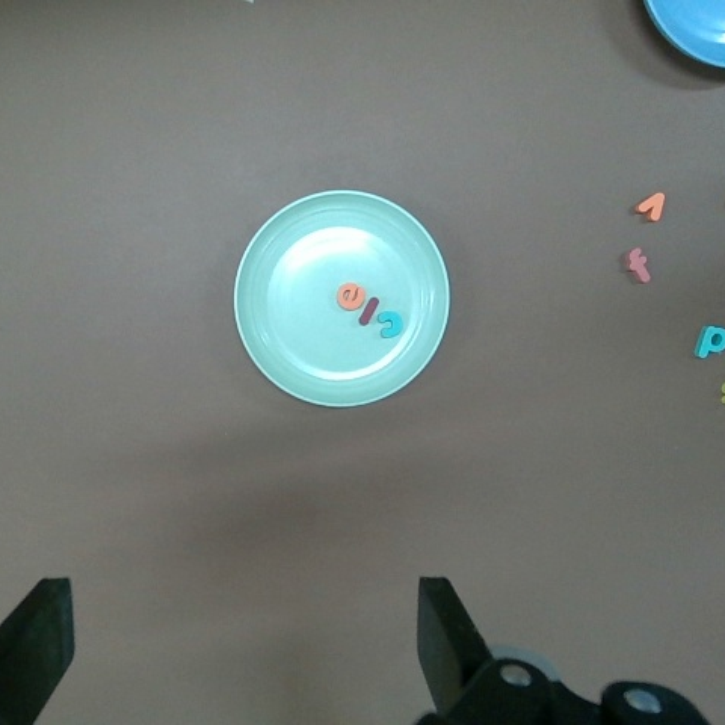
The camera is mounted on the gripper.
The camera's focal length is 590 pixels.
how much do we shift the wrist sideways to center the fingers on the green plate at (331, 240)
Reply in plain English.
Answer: Close to 54 mm to the right.
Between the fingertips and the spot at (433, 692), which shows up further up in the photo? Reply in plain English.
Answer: The fingertips are further up in the photo.
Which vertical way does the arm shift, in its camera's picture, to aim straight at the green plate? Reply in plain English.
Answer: Up, as the camera sees it.
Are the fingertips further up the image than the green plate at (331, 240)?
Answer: No.
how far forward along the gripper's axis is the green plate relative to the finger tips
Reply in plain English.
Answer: Something like 397 mm.
